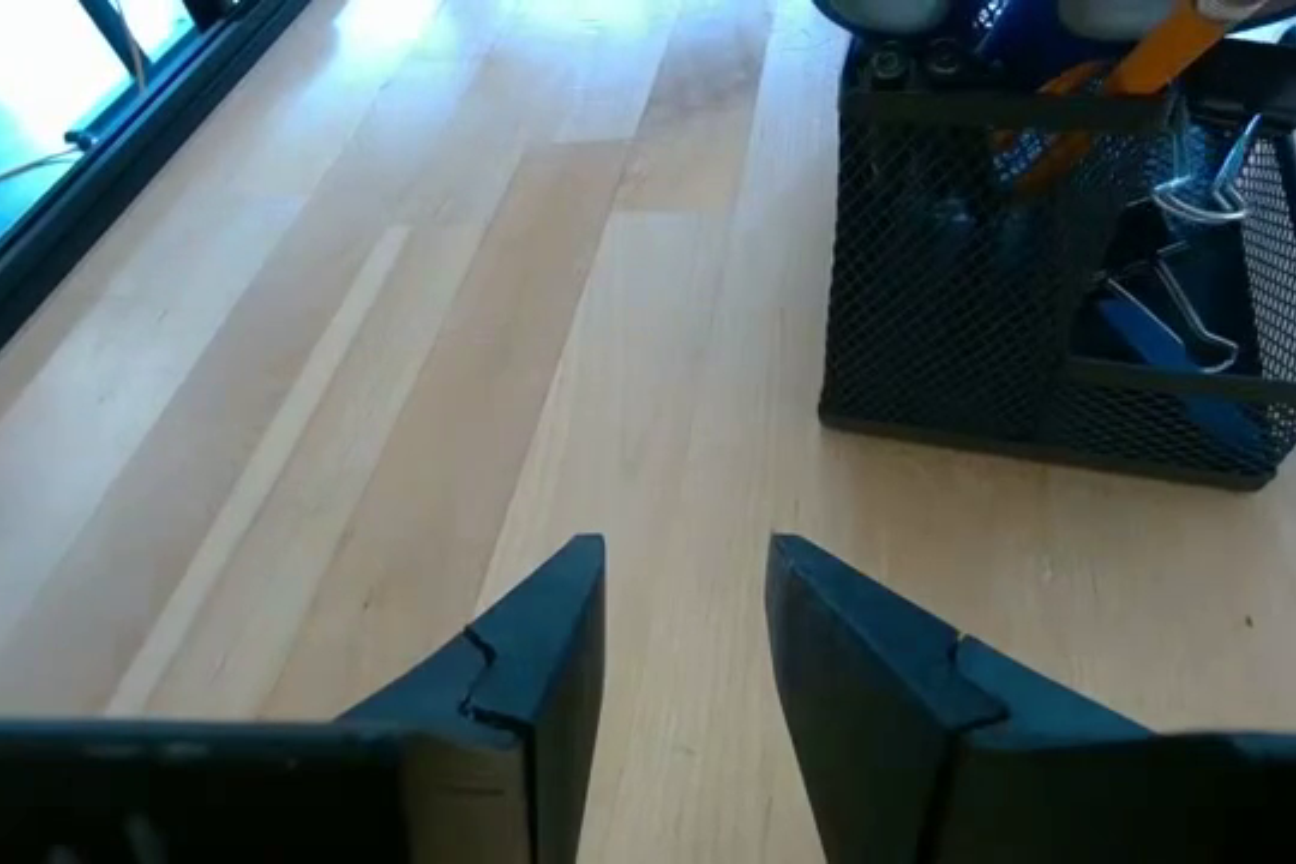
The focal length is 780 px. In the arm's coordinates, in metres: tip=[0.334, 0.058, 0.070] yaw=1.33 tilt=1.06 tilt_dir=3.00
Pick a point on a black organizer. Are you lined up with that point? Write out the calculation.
Black organizer: at (985, 361)
Going straight down, the gripper lands at: (727, 758)
Gap right in the picture ≈ 0.070 m
Gap up in the picture ≈ 0.078 m
Picture right, in the arm's axes = (cos(yaw), sin(yaw)) = (cos(1.33), sin(1.33)) = (0.238, 0.971)
Picture up, in the arm's axes = (-sin(yaw), cos(yaw)) = (-0.971, 0.238)
Move = gap right × picture right + gap up × picture up = 0.070 × (0.238, 0.971) + 0.078 × (-0.971, 0.238) = (-0.059, 0.087) m
New position = tip + move = (0.334, 0.058) + (-0.059, 0.087) = (0.275, 0.145) m
Distance to move = √((-0.059)² + 0.087²) = 0.105 m
Lined up (within 0.02 m)? 0.105 ≥ 0.02, so no
